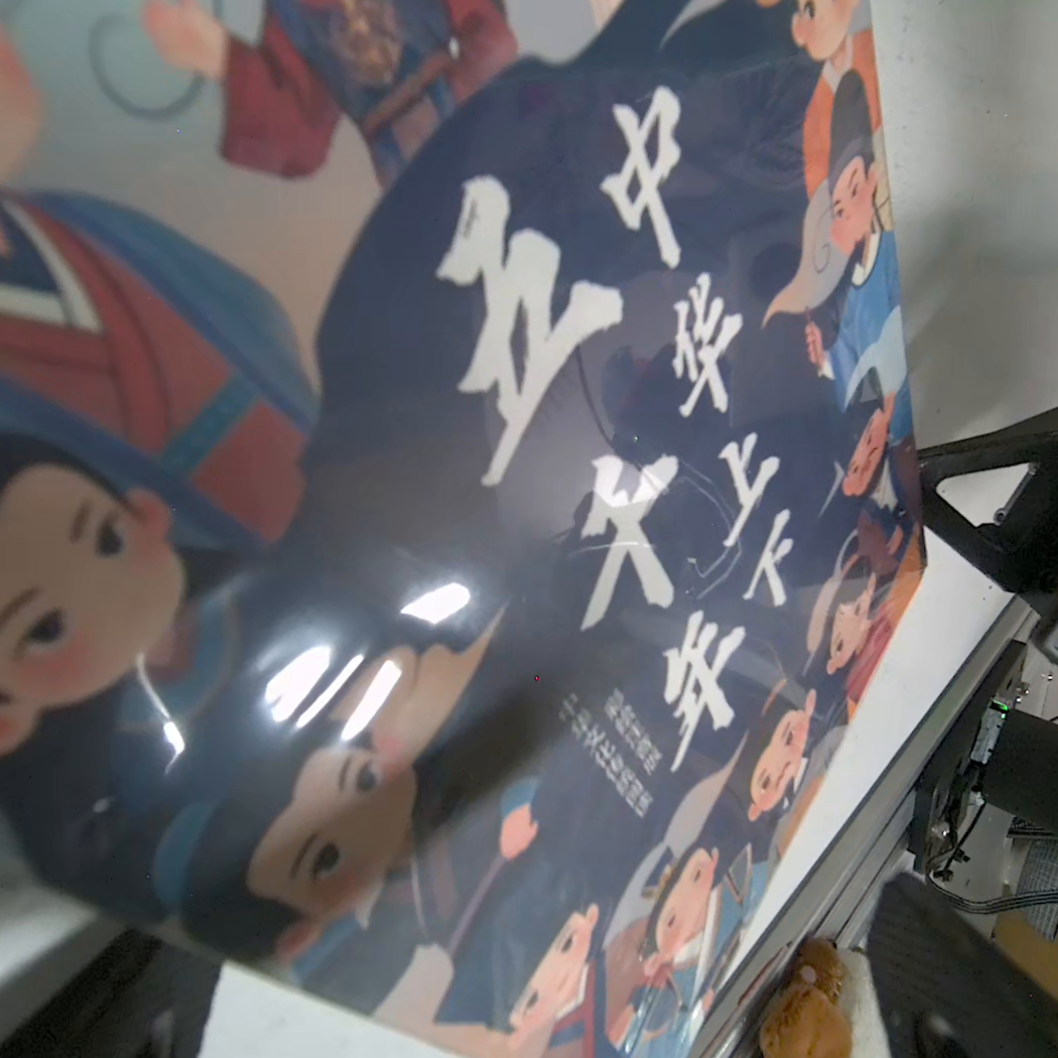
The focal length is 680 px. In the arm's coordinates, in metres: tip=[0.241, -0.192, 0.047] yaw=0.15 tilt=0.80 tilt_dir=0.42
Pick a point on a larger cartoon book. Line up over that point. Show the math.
Larger cartoon book: at (269, 514)
Where the gripper would land: (491, 871)
Offset right in the image ≈ -0.028 m
Offset up in the image ≈ 0.057 m
Image right, in the arm's axes = (cos(yaw), sin(yaw)) = (cos(0.15), sin(0.15)) = (0.989, 0.149)
Image up, in the arm's axes = (-sin(yaw), cos(yaw)) = (-0.149, 0.989)
Move = offset right × image right + offset up × image up = -0.028 × (0.989, 0.149) + 0.057 × (-0.149, 0.989) = (-0.036, 0.052) m
Goal = tip + move = (0.241, -0.192) + (-0.036, 0.052) = (0.205, -0.140) m
Length of the move = √((-0.036)² + 0.052²) = 0.063 m
Lined up before moving (within 0.02 m)? 0.063 ≥ 0.02, so no
